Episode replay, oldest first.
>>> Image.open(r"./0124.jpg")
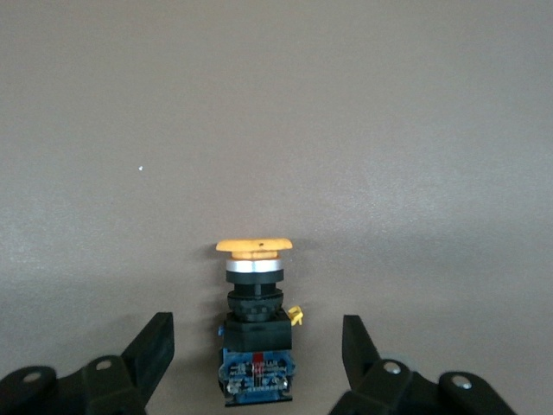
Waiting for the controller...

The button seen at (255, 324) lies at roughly 15.9cm from the camera.
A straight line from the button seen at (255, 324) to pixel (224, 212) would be 6.5cm long.
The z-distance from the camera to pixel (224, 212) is 19.1cm.
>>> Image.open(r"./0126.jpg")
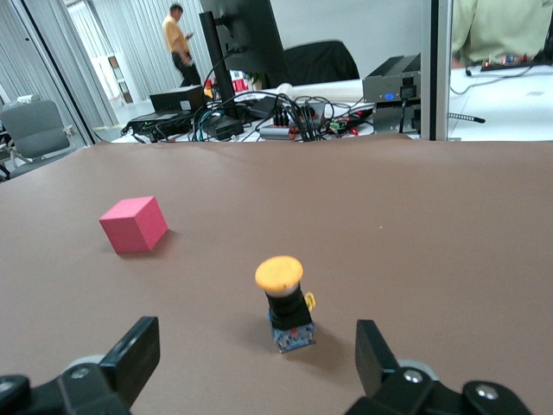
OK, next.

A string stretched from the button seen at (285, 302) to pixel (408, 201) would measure 26.9cm.
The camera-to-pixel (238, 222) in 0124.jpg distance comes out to 19.2cm.
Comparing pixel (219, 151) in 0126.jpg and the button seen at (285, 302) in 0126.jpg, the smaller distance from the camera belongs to the button seen at (285, 302) in 0126.jpg.
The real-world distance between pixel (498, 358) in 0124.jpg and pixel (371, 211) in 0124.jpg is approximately 12.2cm.
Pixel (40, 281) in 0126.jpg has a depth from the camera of 46.8cm.
